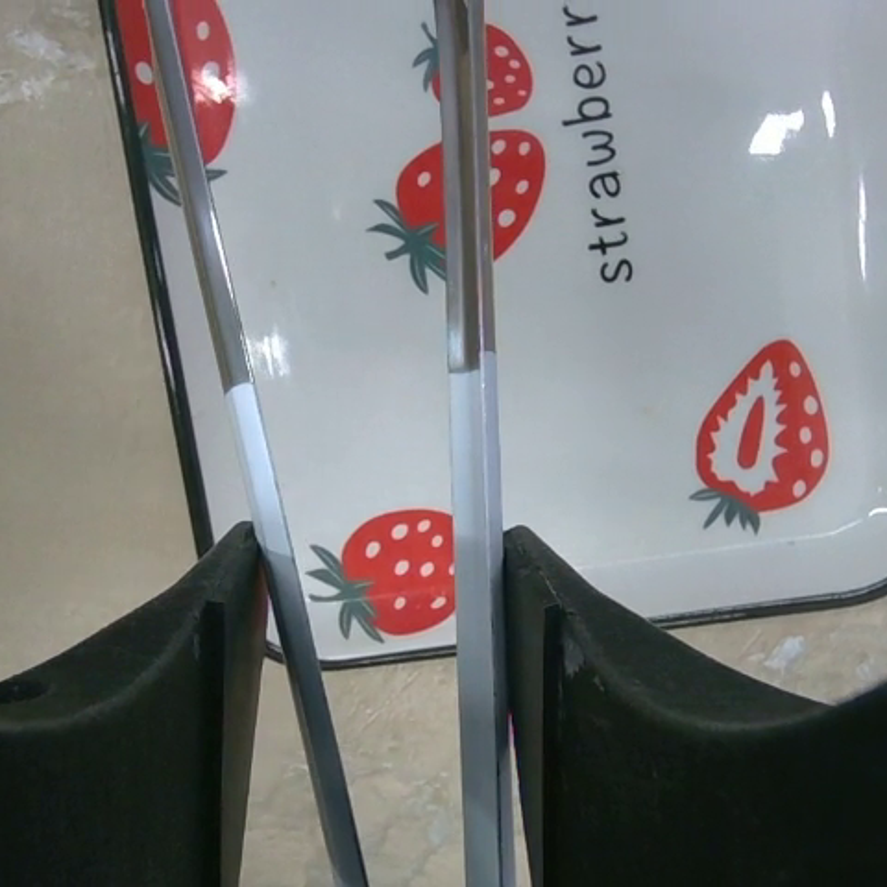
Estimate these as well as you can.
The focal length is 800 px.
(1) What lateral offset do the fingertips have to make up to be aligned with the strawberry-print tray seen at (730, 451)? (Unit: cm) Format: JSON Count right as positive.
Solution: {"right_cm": 12.1}
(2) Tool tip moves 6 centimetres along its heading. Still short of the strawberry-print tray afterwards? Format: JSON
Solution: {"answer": true}
